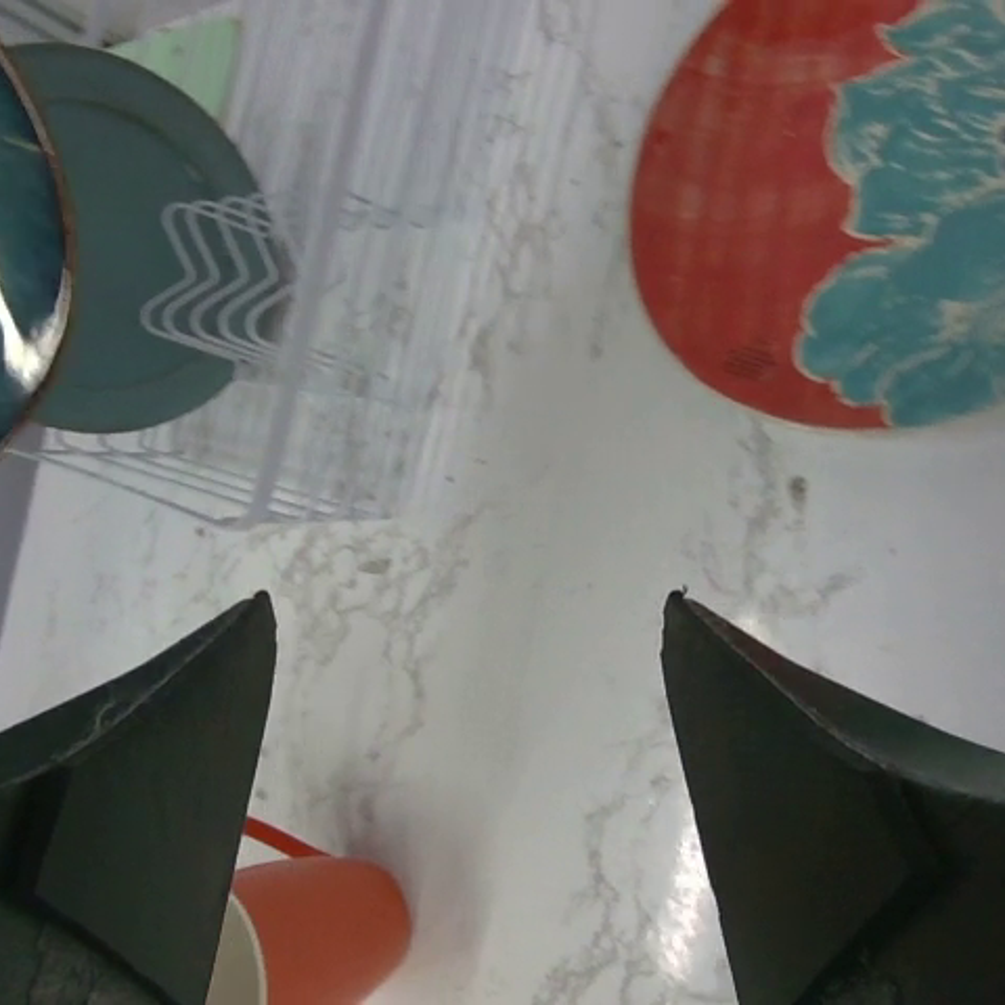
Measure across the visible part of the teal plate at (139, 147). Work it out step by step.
True size ≈ 21.3 cm
Edge pixels: (131, 63), (156, 424)
Size in the image = √((156 - 131)² + (424 - 63)²) = 362 px
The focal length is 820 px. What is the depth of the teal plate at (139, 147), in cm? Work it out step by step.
Distance from the camera = focal length · true size / size in the image = 820 · 21.3 / 362 = 48.2 cm
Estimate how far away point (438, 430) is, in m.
0.46
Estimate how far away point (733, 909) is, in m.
0.11
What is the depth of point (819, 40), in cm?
33.4
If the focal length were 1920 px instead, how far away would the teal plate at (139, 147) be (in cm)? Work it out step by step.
Distance from the camera = focal length · true size / size in the image = 1920 · 21.3 / 362 = 113.0 cm
